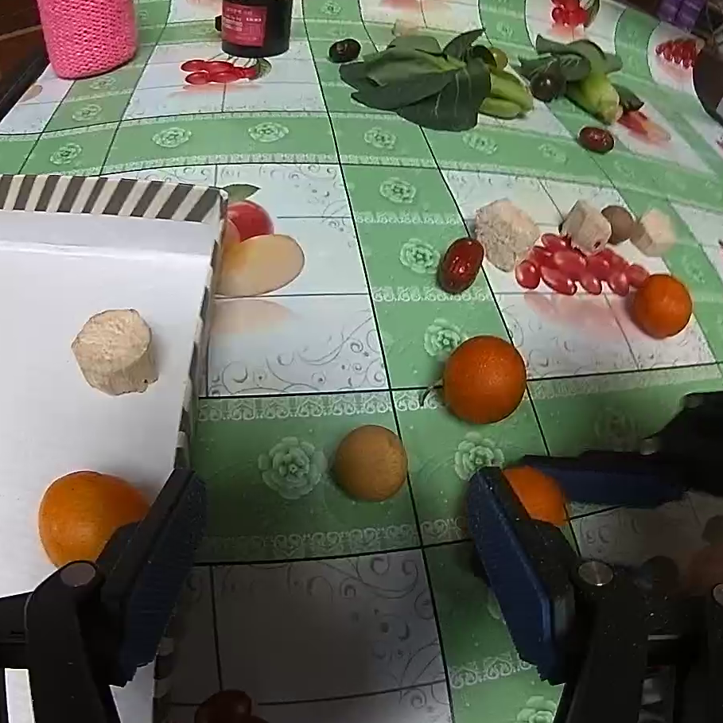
If the orange located at [485, 373] were pushed directly away from the pale round fruit located at [370, 463], would it move to the right or left in the image?

right

To guide a person at the camera from the pale round fruit located at [370, 463] to the orange located at [485, 373], do I say go right or left?

right

